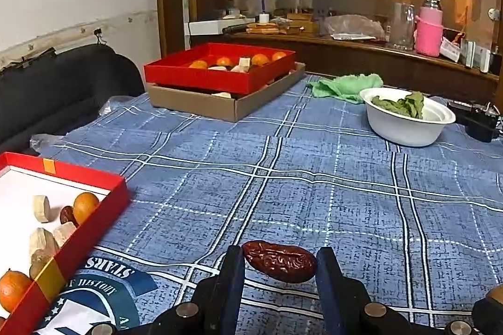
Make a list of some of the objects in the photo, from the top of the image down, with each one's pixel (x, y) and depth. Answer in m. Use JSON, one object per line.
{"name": "brown cardboard box", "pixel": [305, 21], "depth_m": 0.935}
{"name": "red tray", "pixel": [173, 69], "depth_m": 0.466}
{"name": "green cloth", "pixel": [348, 88], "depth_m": 0.540}
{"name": "green leafy vegetable", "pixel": [411, 105], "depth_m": 0.383}
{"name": "brown cardboard box", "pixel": [229, 109], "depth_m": 0.426}
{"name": "white bowl", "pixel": [405, 130], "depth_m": 0.351}
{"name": "beige nougat candy", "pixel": [41, 203], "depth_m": 0.210}
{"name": "beige nougat candy", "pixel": [62, 232], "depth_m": 0.186}
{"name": "beige nougat candy", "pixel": [43, 245], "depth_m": 0.171}

